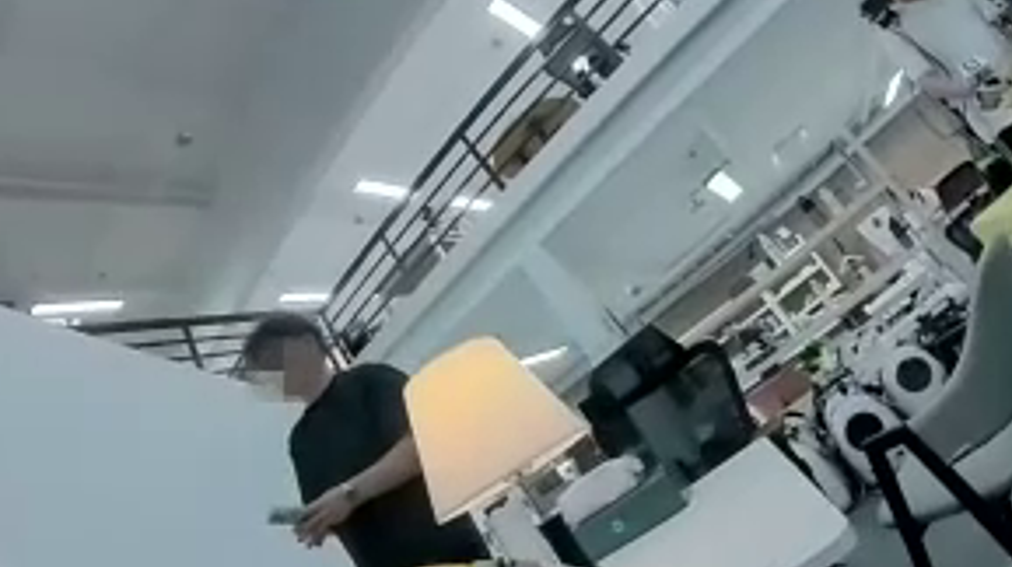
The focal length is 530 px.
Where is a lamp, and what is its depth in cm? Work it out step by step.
Position in the image: (488, 421)
Opposite edges: (422, 462), (534, 379)
Size in the image = √((534 - 422)² + (462 - 379)²) = 139 px
Actual size ≈ 16.2 cm
Distance from the camera = focal length · actual size / size in the image = 530 · 16.2 / 139 = 61.8 cm
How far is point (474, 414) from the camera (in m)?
0.583
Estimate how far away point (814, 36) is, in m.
3.244
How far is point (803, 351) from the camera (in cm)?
330.6
